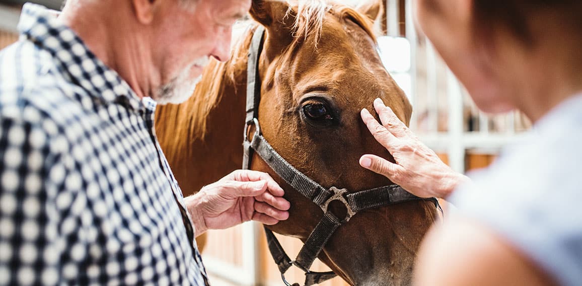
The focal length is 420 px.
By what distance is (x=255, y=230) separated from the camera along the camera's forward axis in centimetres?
389

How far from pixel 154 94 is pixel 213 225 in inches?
18.2

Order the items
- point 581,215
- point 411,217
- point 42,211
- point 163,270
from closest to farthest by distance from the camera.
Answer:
point 581,215 < point 42,211 < point 163,270 < point 411,217

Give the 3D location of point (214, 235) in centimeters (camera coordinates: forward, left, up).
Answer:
(454, 83, -101)

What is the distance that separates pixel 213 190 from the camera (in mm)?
1104

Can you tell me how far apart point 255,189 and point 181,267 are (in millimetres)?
435

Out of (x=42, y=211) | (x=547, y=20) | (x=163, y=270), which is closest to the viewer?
(x=547, y=20)

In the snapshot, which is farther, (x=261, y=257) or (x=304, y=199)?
(x=261, y=257)

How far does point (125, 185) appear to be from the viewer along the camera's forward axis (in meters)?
0.62

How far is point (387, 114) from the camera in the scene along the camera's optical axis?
1.05 meters

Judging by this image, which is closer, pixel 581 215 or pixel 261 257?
pixel 581 215

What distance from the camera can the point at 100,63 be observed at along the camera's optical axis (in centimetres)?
66

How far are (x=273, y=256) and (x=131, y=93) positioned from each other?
0.82 meters

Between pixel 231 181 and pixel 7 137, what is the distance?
65cm

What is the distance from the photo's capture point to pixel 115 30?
2.23 ft

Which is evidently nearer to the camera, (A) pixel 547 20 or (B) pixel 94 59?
(A) pixel 547 20

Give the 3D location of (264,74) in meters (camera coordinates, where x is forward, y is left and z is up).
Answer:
(1.27, 0.08, 0.21)

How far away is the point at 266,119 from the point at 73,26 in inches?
24.8

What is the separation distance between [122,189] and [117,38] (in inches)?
10.0

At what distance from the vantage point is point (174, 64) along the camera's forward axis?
0.76m

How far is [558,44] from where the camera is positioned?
1.24ft

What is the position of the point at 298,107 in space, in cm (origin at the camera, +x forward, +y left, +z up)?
(114, -2, 10)

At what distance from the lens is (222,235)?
4434mm
